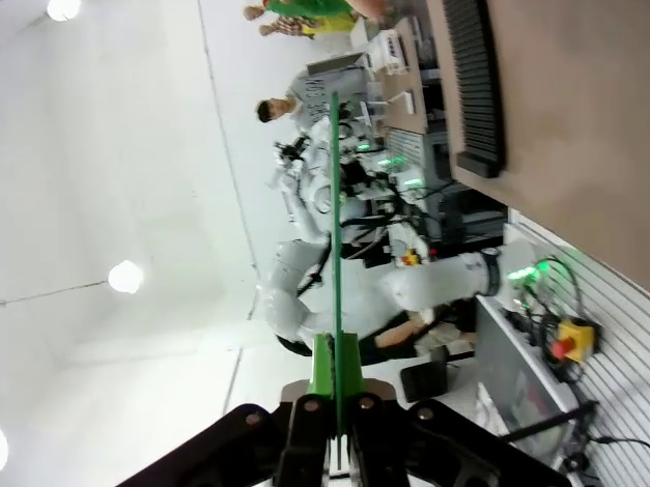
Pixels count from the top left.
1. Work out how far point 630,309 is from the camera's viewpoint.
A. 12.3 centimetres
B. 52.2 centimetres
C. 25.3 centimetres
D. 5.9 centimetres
B. 52.2 centimetres
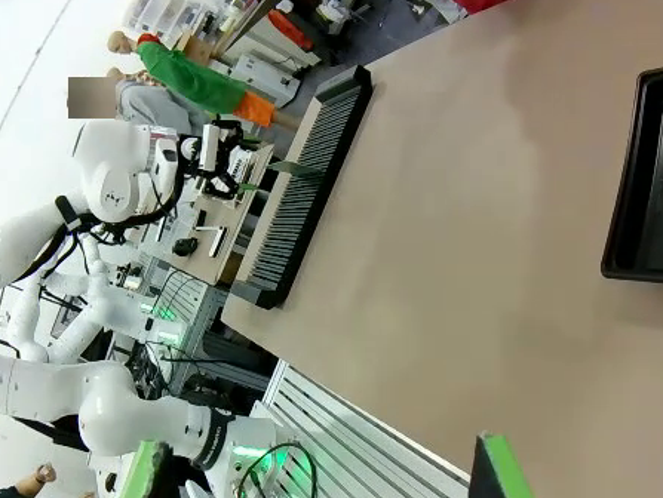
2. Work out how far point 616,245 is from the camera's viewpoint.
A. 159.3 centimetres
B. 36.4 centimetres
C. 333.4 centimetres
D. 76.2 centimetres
B. 36.4 centimetres
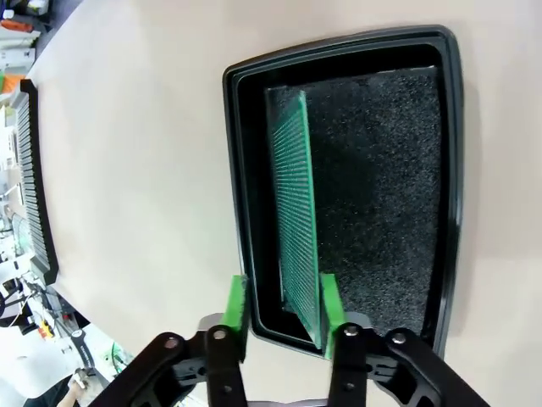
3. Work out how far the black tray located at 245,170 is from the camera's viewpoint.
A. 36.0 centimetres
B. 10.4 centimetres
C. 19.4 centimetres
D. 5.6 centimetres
C. 19.4 centimetres
